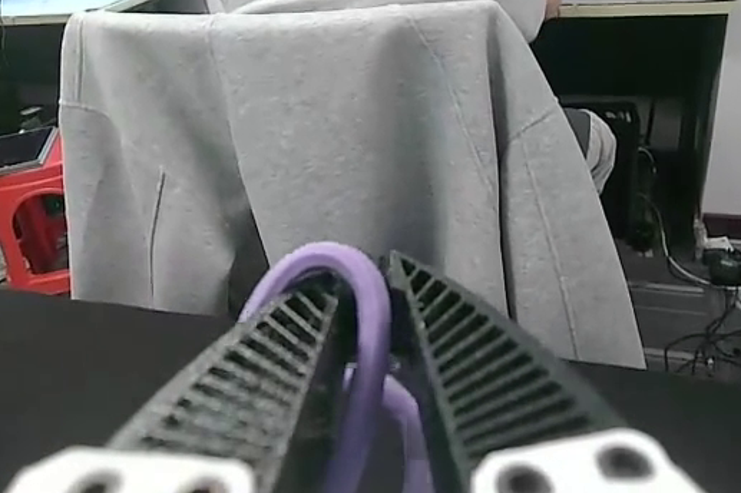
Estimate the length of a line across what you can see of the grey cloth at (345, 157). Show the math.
Physical size ≈ 55.8 cm
Endpoints: (62, 123), (593, 188)
Size in pixels = √((593 - 62)² + (188 - 123)²) = 535 px
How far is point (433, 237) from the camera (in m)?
0.679
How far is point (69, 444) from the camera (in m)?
0.464
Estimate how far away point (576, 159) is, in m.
0.618
